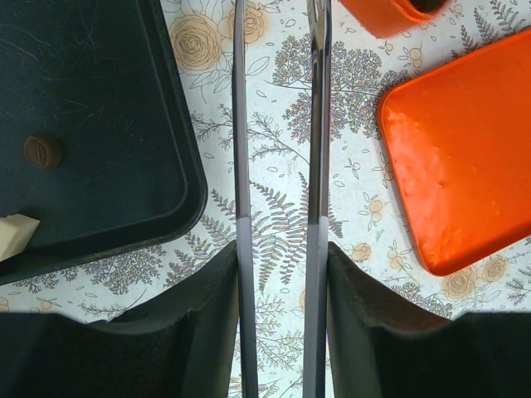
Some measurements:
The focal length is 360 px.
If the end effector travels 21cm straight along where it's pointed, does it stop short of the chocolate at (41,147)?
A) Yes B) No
B

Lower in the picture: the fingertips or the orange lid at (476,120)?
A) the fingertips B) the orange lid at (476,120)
A

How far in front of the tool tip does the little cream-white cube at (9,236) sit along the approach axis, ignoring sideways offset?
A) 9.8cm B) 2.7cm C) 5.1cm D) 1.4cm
C

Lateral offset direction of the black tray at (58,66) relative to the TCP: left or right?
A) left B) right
A

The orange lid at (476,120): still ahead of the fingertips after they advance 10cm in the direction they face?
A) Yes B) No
A

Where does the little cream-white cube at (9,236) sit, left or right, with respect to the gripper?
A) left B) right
A

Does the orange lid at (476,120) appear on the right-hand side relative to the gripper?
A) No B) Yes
B

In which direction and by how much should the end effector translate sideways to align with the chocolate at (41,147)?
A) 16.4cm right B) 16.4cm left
B

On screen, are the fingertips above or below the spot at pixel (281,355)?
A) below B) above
B

